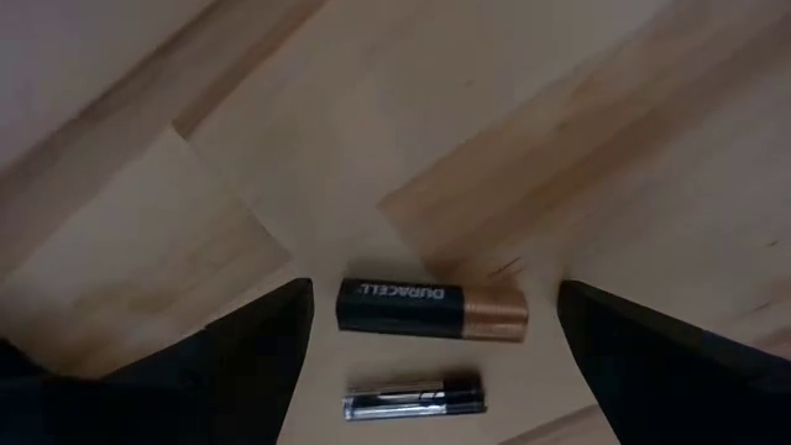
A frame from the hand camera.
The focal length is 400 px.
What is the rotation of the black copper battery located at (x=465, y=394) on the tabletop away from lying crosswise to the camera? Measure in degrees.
12
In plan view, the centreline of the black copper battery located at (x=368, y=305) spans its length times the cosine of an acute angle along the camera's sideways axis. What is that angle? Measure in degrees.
4
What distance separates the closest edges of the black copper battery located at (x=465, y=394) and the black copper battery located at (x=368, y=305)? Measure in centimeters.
2
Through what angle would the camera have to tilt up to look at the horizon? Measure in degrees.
67
